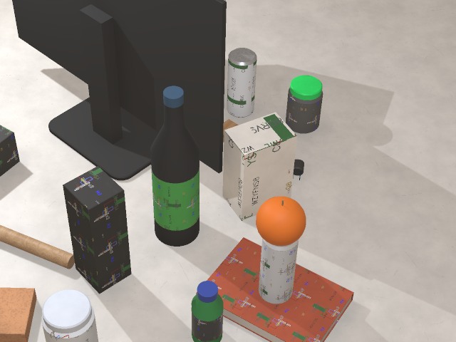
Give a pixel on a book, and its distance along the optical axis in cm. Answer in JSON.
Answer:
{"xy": [287, 318], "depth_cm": 134.6}

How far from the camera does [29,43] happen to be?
1.715 m

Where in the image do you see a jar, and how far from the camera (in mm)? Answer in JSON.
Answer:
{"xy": [304, 104], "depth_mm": 1621}

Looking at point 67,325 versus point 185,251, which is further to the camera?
point 185,251

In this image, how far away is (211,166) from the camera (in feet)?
4.858

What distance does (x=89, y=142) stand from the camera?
5.362 ft

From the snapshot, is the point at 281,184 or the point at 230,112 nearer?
the point at 281,184

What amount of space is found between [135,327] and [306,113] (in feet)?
1.744

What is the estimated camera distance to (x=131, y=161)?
160.0cm

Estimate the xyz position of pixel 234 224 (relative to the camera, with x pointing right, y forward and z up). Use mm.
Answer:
(12, 1509, -92)

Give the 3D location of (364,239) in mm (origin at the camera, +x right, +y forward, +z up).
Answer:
(231, 1492, -115)

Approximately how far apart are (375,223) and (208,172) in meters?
0.314

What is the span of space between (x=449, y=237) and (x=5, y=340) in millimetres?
747

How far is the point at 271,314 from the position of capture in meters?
1.350

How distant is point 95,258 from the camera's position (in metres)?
1.336

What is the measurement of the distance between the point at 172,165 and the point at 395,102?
599 mm

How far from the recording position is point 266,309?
135.7 cm

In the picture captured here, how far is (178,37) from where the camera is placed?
4.449 feet

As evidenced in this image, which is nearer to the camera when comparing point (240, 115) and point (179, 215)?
point (179, 215)
